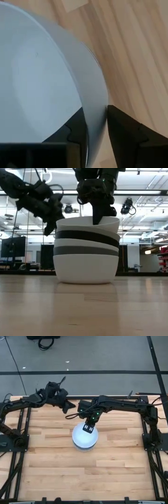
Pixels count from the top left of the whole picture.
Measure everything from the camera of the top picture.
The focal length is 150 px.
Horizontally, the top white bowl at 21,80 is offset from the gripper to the left.
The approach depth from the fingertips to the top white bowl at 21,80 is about 0.055 m.
